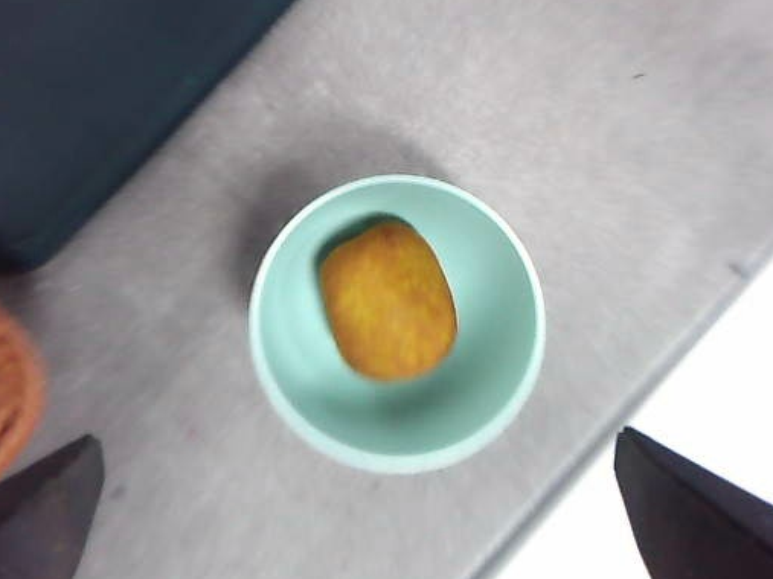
**Could you estimate how far the orange-yellow fruit located at <383, 279> is from the fingertips of the gripper (inches)? Leave out the unit.**
6.8

